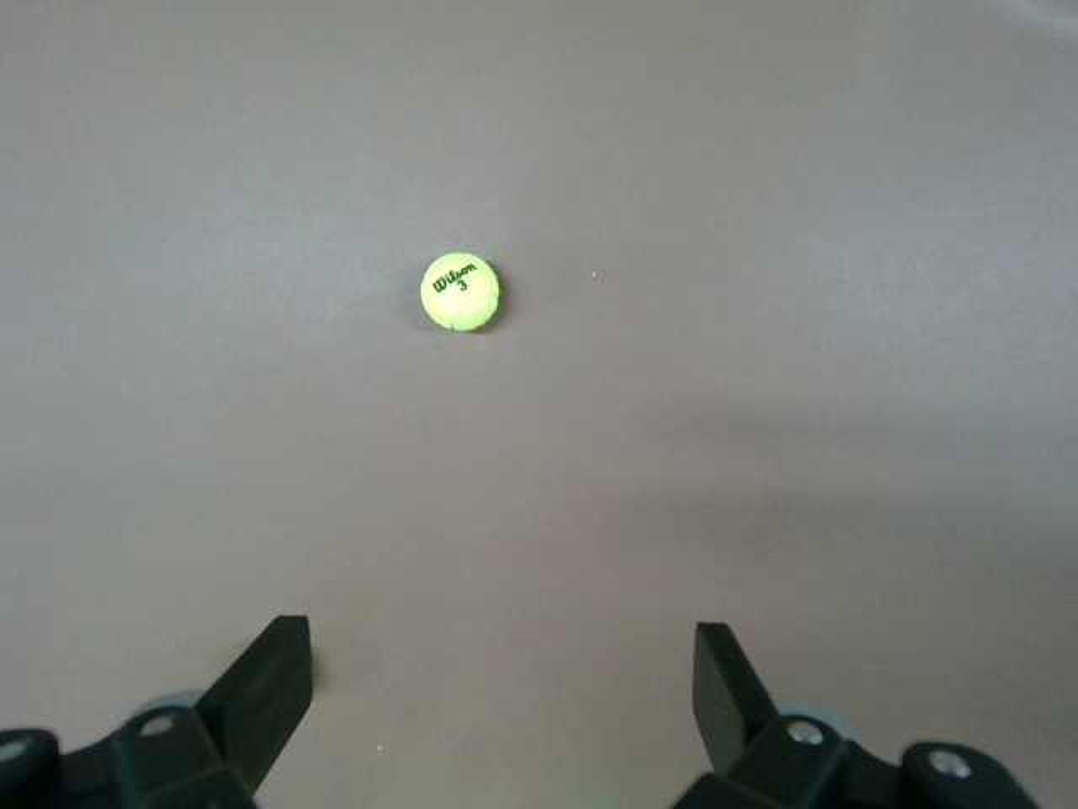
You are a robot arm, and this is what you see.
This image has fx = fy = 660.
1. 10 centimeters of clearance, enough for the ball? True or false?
True.
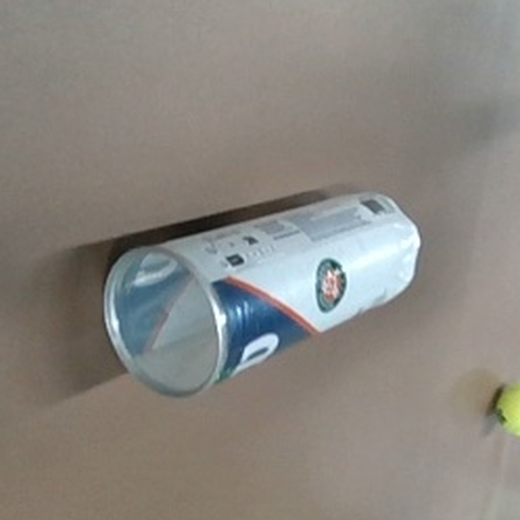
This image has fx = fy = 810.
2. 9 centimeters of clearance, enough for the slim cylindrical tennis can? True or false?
True.
